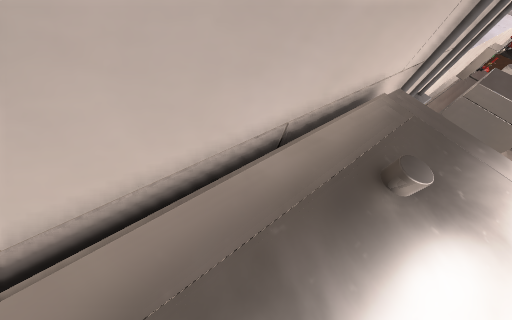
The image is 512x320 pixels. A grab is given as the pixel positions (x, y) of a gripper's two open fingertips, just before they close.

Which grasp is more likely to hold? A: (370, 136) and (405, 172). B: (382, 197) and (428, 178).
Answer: B

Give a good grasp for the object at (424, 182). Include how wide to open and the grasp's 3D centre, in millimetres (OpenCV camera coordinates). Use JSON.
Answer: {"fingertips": [[380, 159], [422, 201]], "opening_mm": 62, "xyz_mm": [174, 23, 225]}

